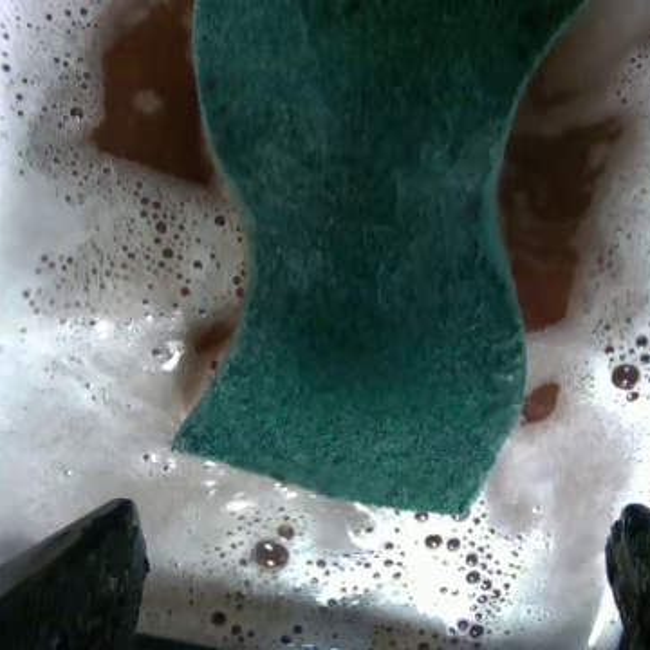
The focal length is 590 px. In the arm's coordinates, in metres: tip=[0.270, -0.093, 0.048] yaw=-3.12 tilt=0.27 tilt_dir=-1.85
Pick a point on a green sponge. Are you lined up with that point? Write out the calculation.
Green sponge: at (360, 405)
Going straight down, the gripper lands at: (364, 463)
Offset right in the picture ≈ -0.002 m
Offset up in the picture ≈ 0.013 m
Picture right, in the arm's axes = (cos(yaw), sin(yaw)) = (cos(-3.12), sin(-3.12)) = (-1.000, -0.022)
Picture up, in the arm's axes = (-sin(yaw), cos(yaw)) = (0.022, -1.000)
Move = offset right × picture right + offset up × picture up = -0.002 × (-1.000, -0.022) + 0.013 × (0.022, -1.000) = (0.002, -0.013) m
Goal = tip + move = (0.270, -0.093) + (0.002, -0.013) = (0.272, -0.106) m
Distance to move = √(0.002² + (-0.013)²) = 0.013 m
Lined up (within 0.02 m)? 0.013 < 0.02, so yes
